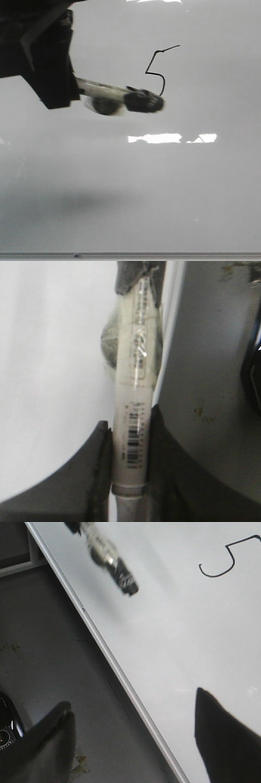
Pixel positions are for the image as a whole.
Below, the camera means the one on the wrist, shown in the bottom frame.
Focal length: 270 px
Measured from the fingertips, the marker at x=109, y=559 is 0.19 m away.
